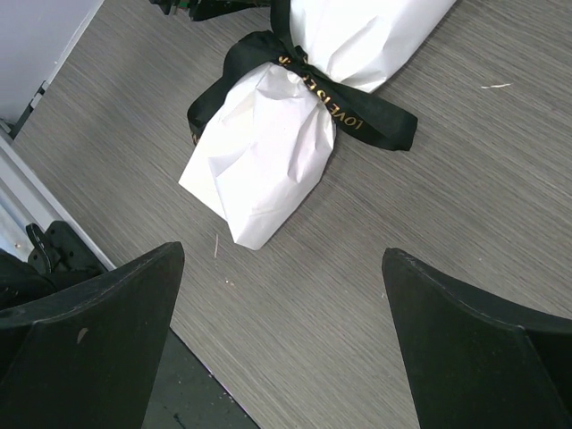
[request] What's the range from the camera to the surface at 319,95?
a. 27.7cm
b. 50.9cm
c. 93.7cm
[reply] a.
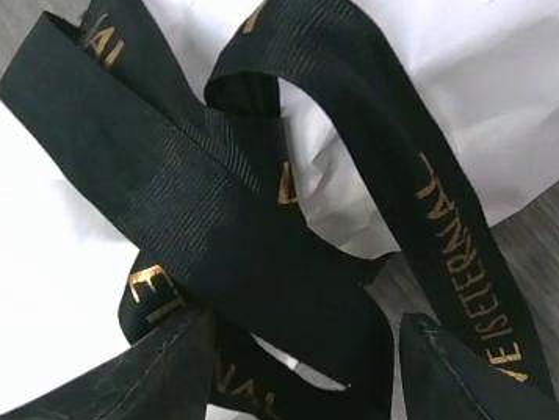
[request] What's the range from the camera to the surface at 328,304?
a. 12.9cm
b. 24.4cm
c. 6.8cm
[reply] a.
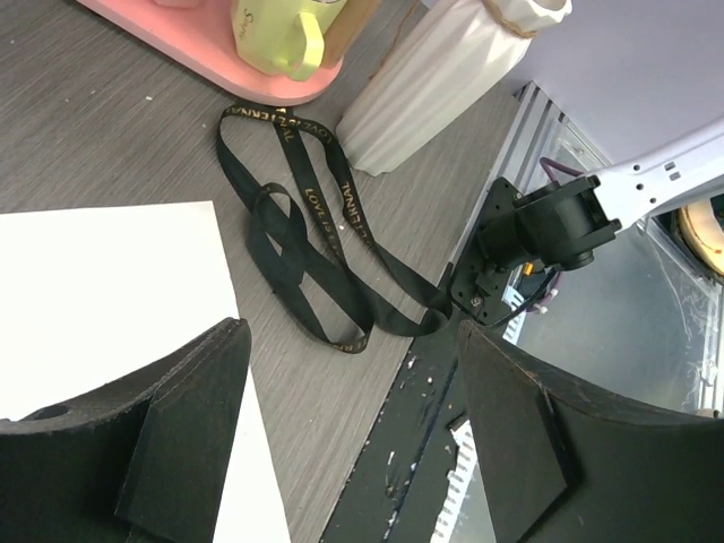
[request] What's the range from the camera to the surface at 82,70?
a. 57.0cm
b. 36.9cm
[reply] b.
